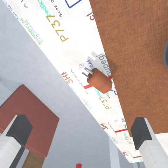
Query: How far back from the lens is the surface at x=118, y=83?
Result: 25.3cm
Query: which is deeper the surface at x=39, y=59 or the charger at x=98, y=80
Result: The surface at x=39, y=59
Query: whats closer to the camera the surface at x=25, y=76 or the surface at x=132, y=146
Result: The surface at x=132, y=146
